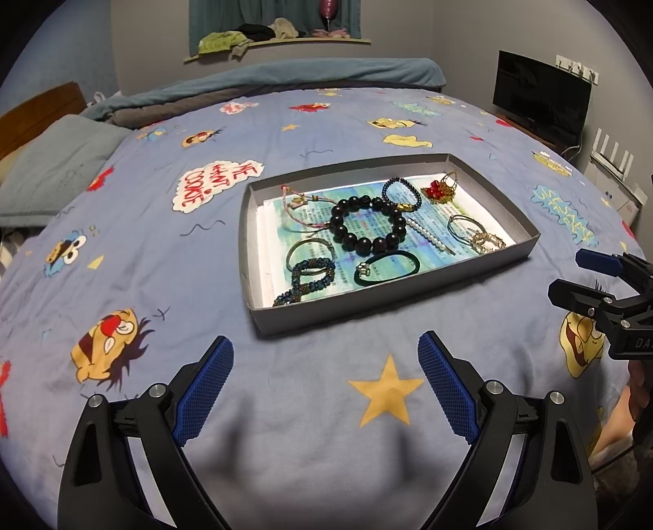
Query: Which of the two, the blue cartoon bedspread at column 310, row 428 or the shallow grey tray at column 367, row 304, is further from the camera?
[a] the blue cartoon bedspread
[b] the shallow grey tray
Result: [b]
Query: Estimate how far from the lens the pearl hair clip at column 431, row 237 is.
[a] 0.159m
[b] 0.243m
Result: [b]
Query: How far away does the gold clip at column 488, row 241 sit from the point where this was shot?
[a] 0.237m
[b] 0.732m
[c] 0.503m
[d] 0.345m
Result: [a]
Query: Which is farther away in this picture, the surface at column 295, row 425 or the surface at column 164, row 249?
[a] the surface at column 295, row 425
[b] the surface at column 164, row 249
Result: [b]
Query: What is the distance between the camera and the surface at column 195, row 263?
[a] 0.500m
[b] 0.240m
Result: [b]
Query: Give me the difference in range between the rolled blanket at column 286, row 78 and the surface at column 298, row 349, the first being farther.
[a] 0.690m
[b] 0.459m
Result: [a]
